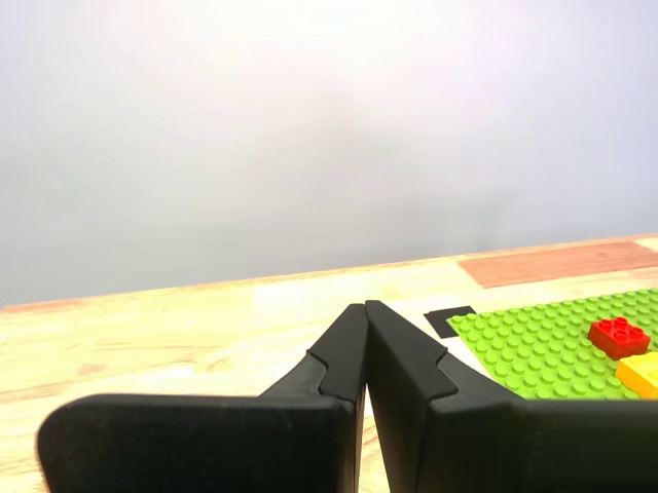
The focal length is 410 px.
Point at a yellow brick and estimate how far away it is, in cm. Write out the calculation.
Location: (635, 370)
Endpoints: (636, 355), (636, 392)
Span in the image = 392 − 355 = 37 px
Real span ≈ 3.0 cm
Depth = focal length × real span ÷ span in the image = 410 × 3.0 ÷ 37 = 33.2 cm
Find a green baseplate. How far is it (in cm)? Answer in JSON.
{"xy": [538, 351], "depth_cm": 36.1}
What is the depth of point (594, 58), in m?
0.993
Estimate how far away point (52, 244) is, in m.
0.896
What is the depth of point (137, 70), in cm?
80.5
